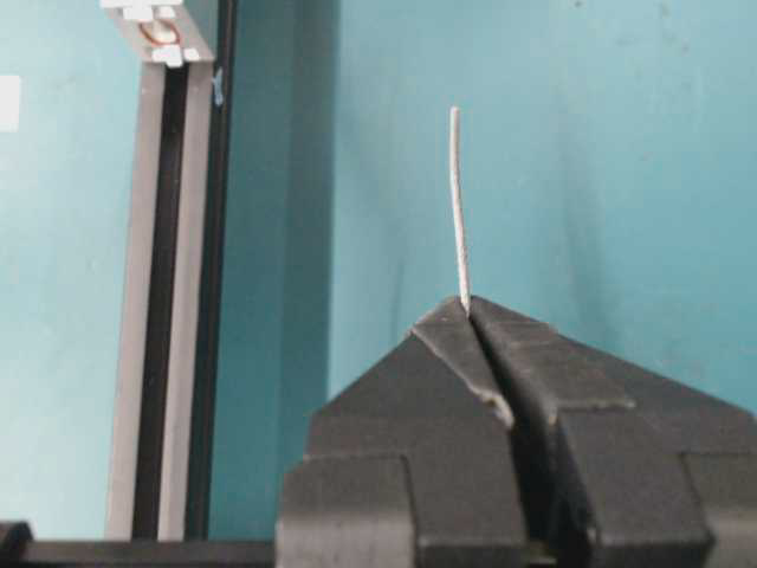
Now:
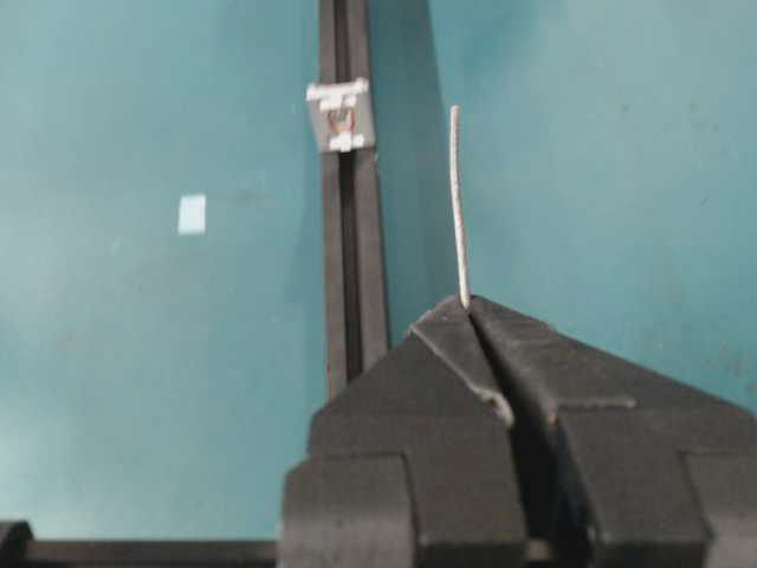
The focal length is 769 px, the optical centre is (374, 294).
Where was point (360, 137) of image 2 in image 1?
[192, 52]
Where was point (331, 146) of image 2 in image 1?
[154, 58]
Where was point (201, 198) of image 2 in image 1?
[16, 80]
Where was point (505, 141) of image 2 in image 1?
[412, 34]
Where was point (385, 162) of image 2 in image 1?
[253, 49]
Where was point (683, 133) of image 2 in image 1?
[639, 48]
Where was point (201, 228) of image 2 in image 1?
[14, 123]
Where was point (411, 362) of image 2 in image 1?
on the gripper
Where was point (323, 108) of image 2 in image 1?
[128, 18]
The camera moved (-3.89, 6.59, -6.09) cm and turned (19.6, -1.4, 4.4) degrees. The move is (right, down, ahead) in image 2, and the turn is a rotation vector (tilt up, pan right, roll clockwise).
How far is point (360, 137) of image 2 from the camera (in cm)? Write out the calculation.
In image 1: (192, 52)
Lens distortion: small
Corrected for the turn = (192, 52) rotated by (-19.6, 1.4, -4.4) degrees = (212, 336)
Disparity in y = 336 - 137 = 199 px
Pixels from centre = 336 - 294 = 42 px
Depth = (focal length × move down - pixels from centre × move ahead) / disparity = (769 × 6.59 - 42 × (-6.09)) / 199 = (5067.71 - (-255.78)) / 199 = 5323.49 / 199 = 26.8 cm
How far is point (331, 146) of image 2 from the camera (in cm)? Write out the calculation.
In image 1: (154, 58)
Lens distortion: small
Corrected for the turn = (154, 58) rotated by (-19.6, 1.4, -4.4) degrees = (176, 344)
Disparity in y = 344 - 146 = 198 px
Pixels from centre = 344 - 294 = 50 px
Depth = (focal length × move down - pixels from centre × move ahead) / disparity = (769 × 6.59 - 50 × (-6.09)) / 198 = (5067.71 - (-304.5)) / 198 = 5372.21 / 198 = 27.1 cm
